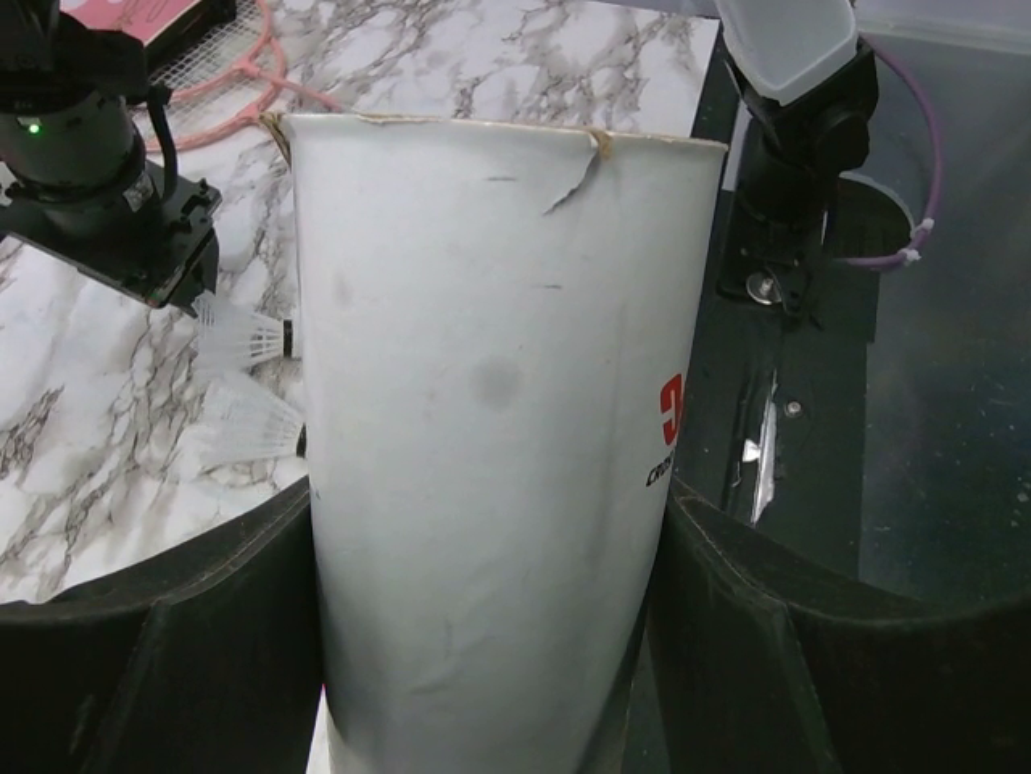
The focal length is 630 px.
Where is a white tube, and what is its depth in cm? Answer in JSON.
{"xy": [503, 274], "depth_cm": 7.7}
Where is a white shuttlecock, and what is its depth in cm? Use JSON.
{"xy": [252, 426], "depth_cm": 42.1}
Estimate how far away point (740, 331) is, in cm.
45.0
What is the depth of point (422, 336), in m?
0.081
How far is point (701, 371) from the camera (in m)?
0.437
